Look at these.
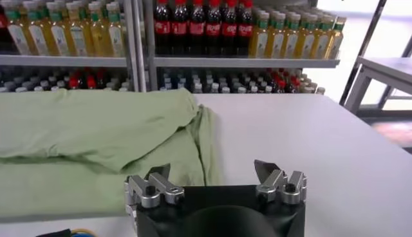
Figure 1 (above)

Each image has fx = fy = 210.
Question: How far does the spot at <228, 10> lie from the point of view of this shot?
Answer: ~88 centimetres

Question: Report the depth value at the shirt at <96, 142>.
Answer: ~30 centimetres

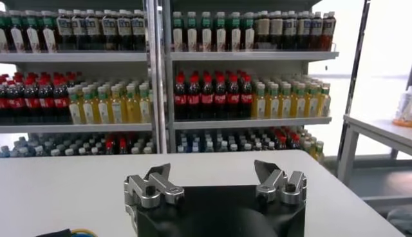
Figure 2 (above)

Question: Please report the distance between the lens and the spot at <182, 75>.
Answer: ~117 centimetres

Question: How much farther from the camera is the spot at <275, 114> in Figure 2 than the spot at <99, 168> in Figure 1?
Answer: 92 centimetres

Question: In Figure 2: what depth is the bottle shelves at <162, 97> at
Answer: ~100 centimetres

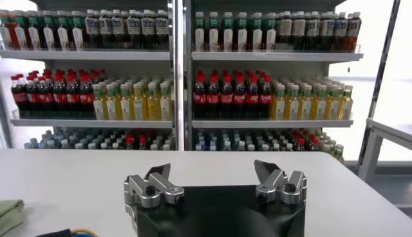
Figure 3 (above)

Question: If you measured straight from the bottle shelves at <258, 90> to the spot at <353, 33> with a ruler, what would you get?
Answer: ~56 centimetres

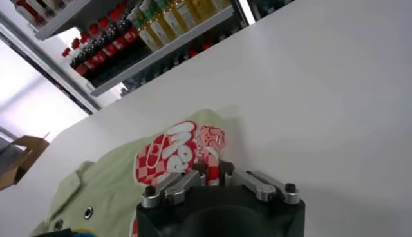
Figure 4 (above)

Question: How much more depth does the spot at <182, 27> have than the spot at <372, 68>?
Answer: ~76 centimetres

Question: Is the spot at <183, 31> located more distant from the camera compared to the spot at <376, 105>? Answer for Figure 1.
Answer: No

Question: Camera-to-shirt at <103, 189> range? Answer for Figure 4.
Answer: ~31 centimetres

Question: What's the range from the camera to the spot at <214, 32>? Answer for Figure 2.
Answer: ~110 centimetres

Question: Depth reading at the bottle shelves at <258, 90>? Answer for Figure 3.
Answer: ~115 centimetres

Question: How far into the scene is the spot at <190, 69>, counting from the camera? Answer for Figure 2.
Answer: ~141 centimetres

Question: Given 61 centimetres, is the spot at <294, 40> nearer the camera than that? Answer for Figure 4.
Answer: Yes

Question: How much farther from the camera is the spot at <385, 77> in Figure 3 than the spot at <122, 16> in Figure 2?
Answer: 60 centimetres

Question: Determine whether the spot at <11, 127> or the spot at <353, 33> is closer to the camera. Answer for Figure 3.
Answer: The spot at <353, 33>

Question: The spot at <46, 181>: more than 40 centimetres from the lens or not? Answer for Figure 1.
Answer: No

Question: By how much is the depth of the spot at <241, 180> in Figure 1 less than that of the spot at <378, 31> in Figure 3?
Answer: 123 centimetres

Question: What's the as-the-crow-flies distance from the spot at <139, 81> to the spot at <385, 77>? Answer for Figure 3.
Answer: ~183 centimetres

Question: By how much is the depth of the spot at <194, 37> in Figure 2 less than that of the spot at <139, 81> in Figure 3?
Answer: 20 centimetres

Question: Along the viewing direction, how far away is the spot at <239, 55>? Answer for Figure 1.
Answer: ~98 centimetres

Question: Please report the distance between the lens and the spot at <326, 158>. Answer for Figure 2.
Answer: ~178 centimetres

